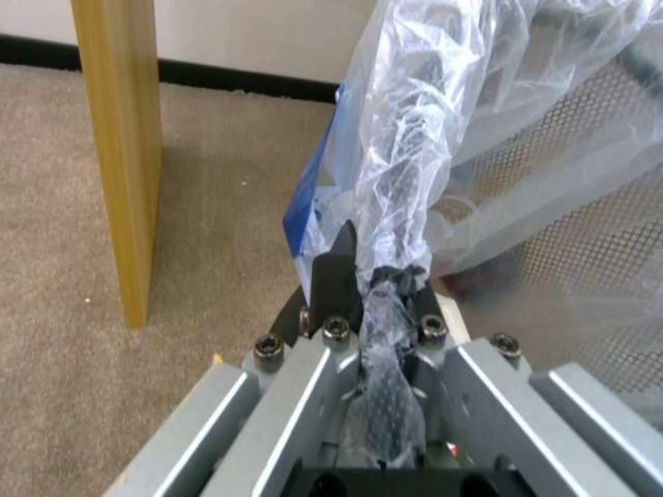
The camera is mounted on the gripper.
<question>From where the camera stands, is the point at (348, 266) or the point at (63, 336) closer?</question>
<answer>It's the point at (348, 266).</answer>
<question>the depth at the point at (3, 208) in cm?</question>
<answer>Roughly 55.2 centimeters.</answer>
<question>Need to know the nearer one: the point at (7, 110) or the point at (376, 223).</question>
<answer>I'd say the point at (376, 223).</answer>
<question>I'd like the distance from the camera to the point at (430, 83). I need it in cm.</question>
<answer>Roughly 12.2 centimeters.</answer>
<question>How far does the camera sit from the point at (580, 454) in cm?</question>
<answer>The depth is 6.2 centimeters.</answer>
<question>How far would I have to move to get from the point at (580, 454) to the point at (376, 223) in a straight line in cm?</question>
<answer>7.4 centimeters</answer>
